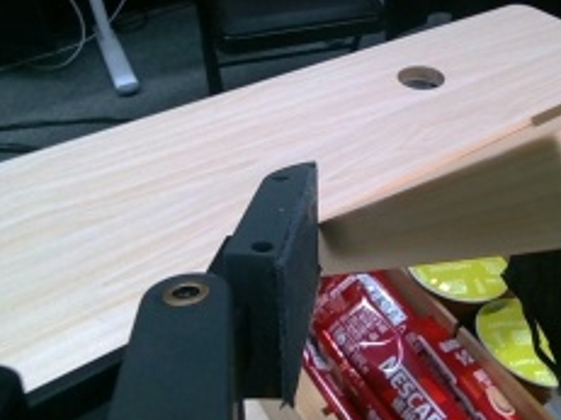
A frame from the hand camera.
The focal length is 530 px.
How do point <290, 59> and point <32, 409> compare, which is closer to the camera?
Pretty sure it's point <32, 409>.
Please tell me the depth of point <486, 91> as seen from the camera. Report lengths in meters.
It's 0.506 meters away.
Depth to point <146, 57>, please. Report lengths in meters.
Approximately 1.980 meters.
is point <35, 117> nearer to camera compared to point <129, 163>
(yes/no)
No
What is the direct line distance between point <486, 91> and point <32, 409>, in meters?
The distance is about 0.519 meters.
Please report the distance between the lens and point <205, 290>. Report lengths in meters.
Maybe 0.074 meters.
